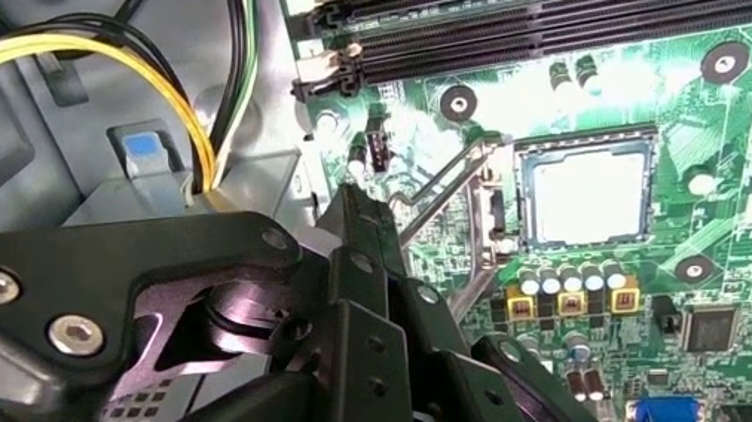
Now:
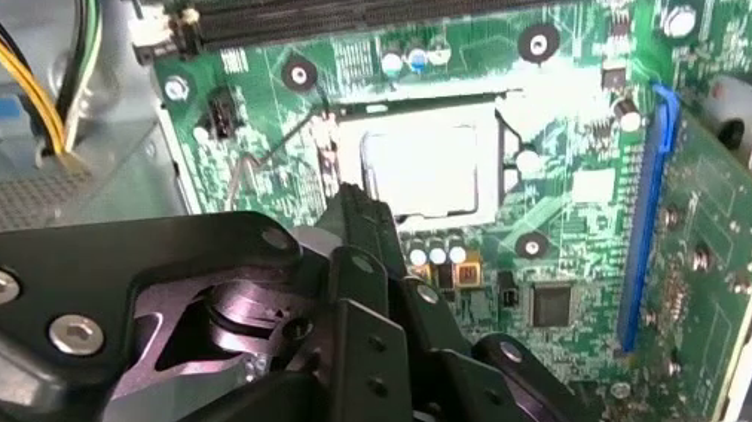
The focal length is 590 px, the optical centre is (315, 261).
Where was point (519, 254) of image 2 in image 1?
[679, 278]
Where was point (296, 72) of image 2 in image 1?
[456, 101]
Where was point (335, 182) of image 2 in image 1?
[487, 210]
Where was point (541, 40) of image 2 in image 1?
[728, 59]
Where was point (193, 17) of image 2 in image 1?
[356, 51]
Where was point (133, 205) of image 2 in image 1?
hidden
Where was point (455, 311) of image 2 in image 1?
[602, 334]
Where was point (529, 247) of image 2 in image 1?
[691, 270]
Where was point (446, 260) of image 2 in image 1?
[603, 287]
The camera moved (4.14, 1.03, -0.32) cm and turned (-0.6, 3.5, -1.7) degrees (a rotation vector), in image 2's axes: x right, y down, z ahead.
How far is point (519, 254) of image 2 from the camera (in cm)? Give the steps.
Same point in image 1: (679, 278)
Lens distortion: small
Corrected for the turn = (679, 278) rotated by (0.6, -3.5, 1.7) degrees = (630, 281)
Parallax in x = 630 - 519 = 111 px
Pixels from centre = 630 - 315 = 315 px
Depth = (focal length * move right - pixels from centre * move ahead) / parallax = (590 * 4.14 - 315 * (-0.32)) / 111 = (2442.6 - (-100.8)) / 111 = 2543.4 / 111 = 22.9 cm
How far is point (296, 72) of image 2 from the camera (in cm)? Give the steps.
Same point in image 1: (456, 101)
Lens distortion: small
Corrected for the turn = (456, 101) rotated by (0.6, -3.5, 1.7) degrees = (423, 100)
Parallax in x = 423 - 296 = 127 px
Pixels from centre = 423 - 315 = 108 px
Depth = (focal length * move right - pixels from centre * move ahead) / parallax = (590 * 4.14 - 108 * (-0.32)) / 127 = (2442.6 - (-34.56)) / 127 = 2477.16 / 127 = 19.5 cm
